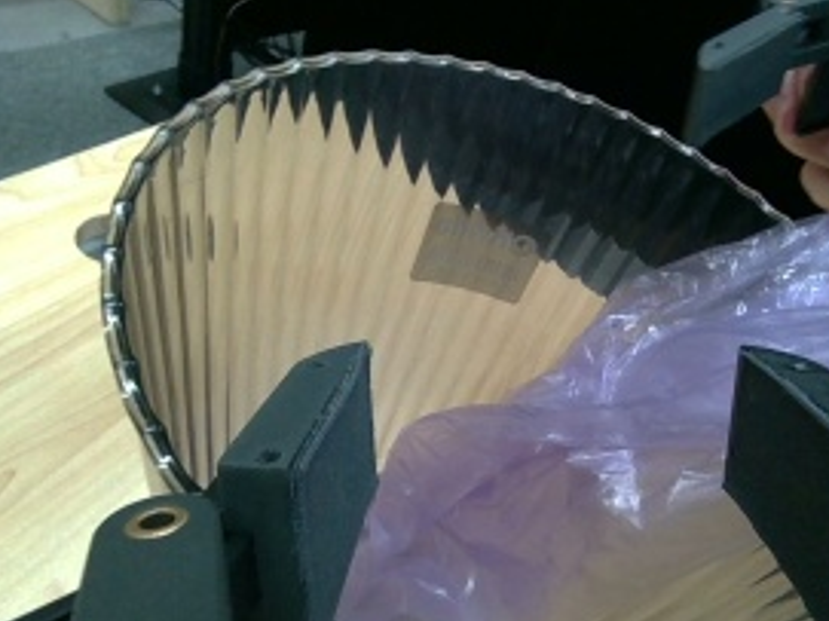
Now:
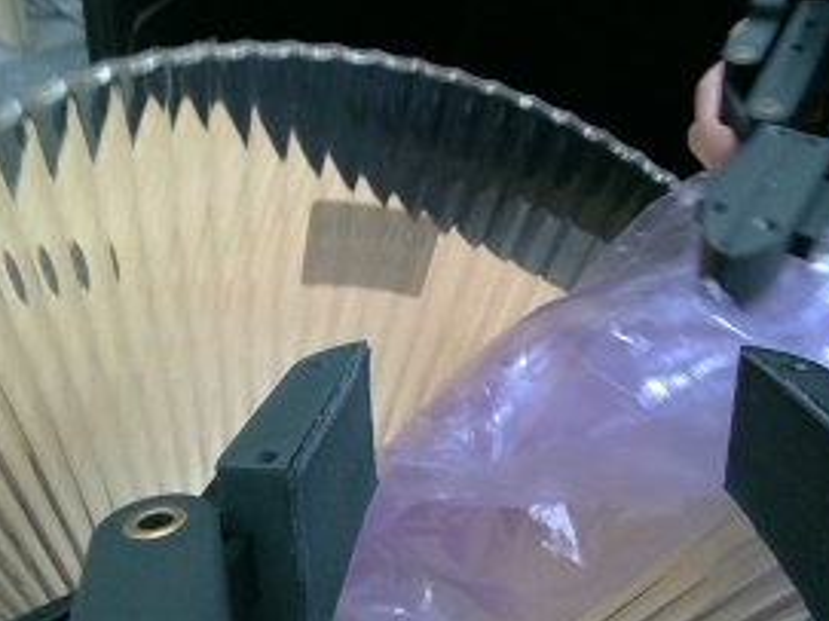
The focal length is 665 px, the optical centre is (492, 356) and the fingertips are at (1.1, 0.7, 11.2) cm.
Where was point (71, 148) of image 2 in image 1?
[219, 137]
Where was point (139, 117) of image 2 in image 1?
[273, 113]
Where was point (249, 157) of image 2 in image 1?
[358, 156]
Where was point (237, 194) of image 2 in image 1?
[341, 189]
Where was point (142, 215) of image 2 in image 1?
[264, 200]
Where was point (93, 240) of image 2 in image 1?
[223, 217]
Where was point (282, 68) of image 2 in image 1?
[405, 78]
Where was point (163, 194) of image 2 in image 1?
[285, 184]
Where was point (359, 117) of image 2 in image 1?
[460, 129]
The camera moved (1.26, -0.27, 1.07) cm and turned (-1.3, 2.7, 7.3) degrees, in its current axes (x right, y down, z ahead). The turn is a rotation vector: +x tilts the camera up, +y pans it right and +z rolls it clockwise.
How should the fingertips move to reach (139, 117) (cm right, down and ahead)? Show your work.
Same point in image 1: (273, 113)
Lens distortion: small
Without the rotation = (273, 113) rotated by (1.3, -2.7, -7.3) degrees = (205, 124)
Disparity in x = 205 - 139 = 66 px
Pixels from centre = 205 - 492 = -287 px
Depth = (focal length * move right - pixels from centre * move ahead) / disparity = (665 * 1.26 - (-287) * 1.07) / 66 = (837.9 - (-307.09)) / 66 = 1144.99 / 66 = 17.3 cm
Right of the camera = (x - centre x) * depth / focal length = (139 - 492) * 17.3 / 665 = -9.2 cm
Down from the camera = (y - centre y) * depth / focal length = (117 - 356) * 17.3 / 665 = -6.2 cm
Offset = (right, down, depth) - fingertips = (-9.2, -6.2, 17.3) - (1.1, 0.7, 11.2) = (-10.3, -6.9, 6.1) cm
Between the fingers? no
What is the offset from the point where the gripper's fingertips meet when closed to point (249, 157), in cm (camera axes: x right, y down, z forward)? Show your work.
Same point in image 1: (358, 156)
Lens distortion: small
Without the rotation = (358, 156) rotated by (1.3, -2.7, -7.3) degrees = (298, 158)
Disparity in x = 298 - 249 = 49 px
Pixels from centre = 298 - 492 = -194 px
Depth = (focal length * move right - pixels from centre * move ahead) / disparity = (665 * 1.26 - (-194) * 1.07) / 49 = (837.9 - (-207.58)) / 49 = 1045.48 / 49 = 21.3 cm
Right of the camera = (x - centre x) * depth / focal length = (249 - 492) * 21.3 / 665 = -7.8 cm
Down from the camera = (y - centre y) * depth / focal length = (157 - 356) * 21.3 / 665 = -6.4 cm
Offset = (right, down, depth) - fingertips = (-7.8, -6.4, 21.3) - (1.1, 0.7, 11.2) = (-8.9, -7.1, 10.1) cm
Between the fingers? no
